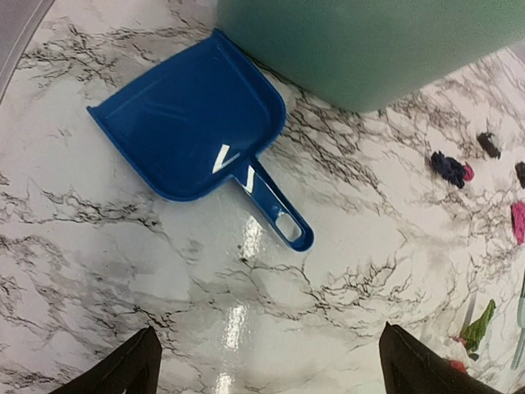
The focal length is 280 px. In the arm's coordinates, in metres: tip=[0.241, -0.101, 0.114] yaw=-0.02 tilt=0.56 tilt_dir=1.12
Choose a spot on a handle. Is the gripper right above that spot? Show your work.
Handle: pixel (256, 180)
Going straight down, the gripper lands at: (233, 285)
Error right in the picture ≈ 0.016 m
Error up in the picture ≈ 0.075 m
Picture right, in the arm's axes = (cos(yaw), sin(yaw)) = (cos(-0.02), sin(-0.02)) = (1.000, -0.020)
Picture up, in the arm's axes = (-sin(yaw), cos(yaw)) = (0.020, 1.000)
Move = error right * picture right + error up * picture up = 0.016 * (1.000, -0.020) + 0.075 * (0.020, 1.000) = (0.018, 0.075) m
Target = tip + move = (0.241, -0.101) + (0.018, 0.075) = (0.259, -0.026) m
Distance to move = sqrt(0.018^2 + 0.075^2) = 0.077 m
Lined up (within 0.02 m)? 0.077 >= 0.02, so no
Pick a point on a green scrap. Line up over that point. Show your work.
Green scrap: pixel (472, 334)
Going straight down, the gripper lands at: (233, 285)
Error right in the picture ≈ 0.275 m
Error up in the picture ≈ -0.100 m
Picture right, in the arm's axes = (cos(yaw), sin(yaw)) = (cos(-0.02), sin(-0.02)) = (1.000, -0.020)
Picture up, in the arm's axes = (-sin(yaw), cos(yaw)) = (0.020, 1.000)
Move = error right * picture right + error up * picture up = 0.275 * (1.000, -0.020) + (-0.100) * (0.020, 1.000) = (0.273, -0.106) m
Target = tip + move = (0.241, -0.101) + (0.273, -0.106) = (0.514, -0.207) m
Distance to move = sqrt(0.273^2 + (-0.106)^2) = 0.293 m
Lined up already (within 0.02 m)? 0.293 >= 0.02, so no
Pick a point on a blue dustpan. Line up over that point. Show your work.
Blue dustpan: pixel (192, 123)
Going straight down, the gripper lands at: (233, 285)
Error right in the picture ≈ -0.029 m
Error up in the picture ≈ 0.121 m
Picture right, in the arm's axes = (cos(yaw), sin(yaw)) = (cos(-0.02), sin(-0.02)) = (1.000, -0.020)
Picture up, in the arm's axes = (-sin(yaw), cos(yaw)) = (0.020, 1.000)
Move = error right * picture right + error up * picture up = -0.029 * (1.000, -0.020) + 0.121 * (0.020, 1.000) = (-0.027, 0.122) m
Target = tip + move = (0.241, -0.101) + (-0.027, 0.122) = (0.214, 0.021) m
Distance to move = sqrt((-0.027)^2 + 0.122^2) = 0.125 m
Lined up already (within 0.02 m)? 0.125 >= 0.02, so no
